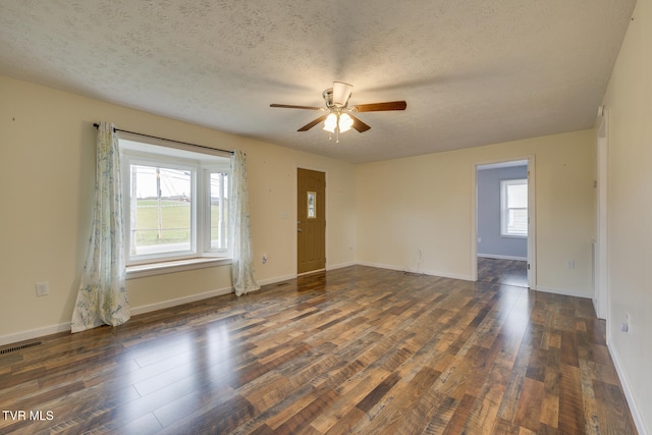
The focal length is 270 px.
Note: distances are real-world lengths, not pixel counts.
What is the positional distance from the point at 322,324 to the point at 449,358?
1300 millimetres

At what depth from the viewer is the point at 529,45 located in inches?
79.4

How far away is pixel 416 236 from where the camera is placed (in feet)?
18.8

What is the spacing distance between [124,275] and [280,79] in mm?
2794

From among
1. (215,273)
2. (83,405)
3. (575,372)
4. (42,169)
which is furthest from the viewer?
(215,273)

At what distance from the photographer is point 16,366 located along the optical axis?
2.20 metres

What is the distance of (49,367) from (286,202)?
11.8 feet

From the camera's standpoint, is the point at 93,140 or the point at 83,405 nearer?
the point at 83,405

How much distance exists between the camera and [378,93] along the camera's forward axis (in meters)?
2.79

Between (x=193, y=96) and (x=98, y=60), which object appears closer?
(x=98, y=60)

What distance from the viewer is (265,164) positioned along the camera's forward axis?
474cm

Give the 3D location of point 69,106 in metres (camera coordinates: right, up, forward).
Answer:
(-2.71, 1.17, 2.89)

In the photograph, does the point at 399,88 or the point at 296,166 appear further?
the point at 296,166

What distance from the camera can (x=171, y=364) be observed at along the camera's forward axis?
2230mm

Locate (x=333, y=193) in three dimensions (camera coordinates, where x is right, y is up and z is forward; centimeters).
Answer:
(17, 55, 613)

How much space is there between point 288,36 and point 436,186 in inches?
171

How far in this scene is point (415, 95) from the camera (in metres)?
2.84

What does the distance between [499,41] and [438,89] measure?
75 centimetres

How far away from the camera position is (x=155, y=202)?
399cm

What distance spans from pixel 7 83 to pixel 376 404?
419 cm

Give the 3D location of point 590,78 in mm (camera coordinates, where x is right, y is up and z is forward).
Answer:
(2416, 1266, 2502)

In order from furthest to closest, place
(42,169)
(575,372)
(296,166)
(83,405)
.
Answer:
(296,166) → (42,169) → (575,372) → (83,405)

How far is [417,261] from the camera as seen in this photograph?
5.70m
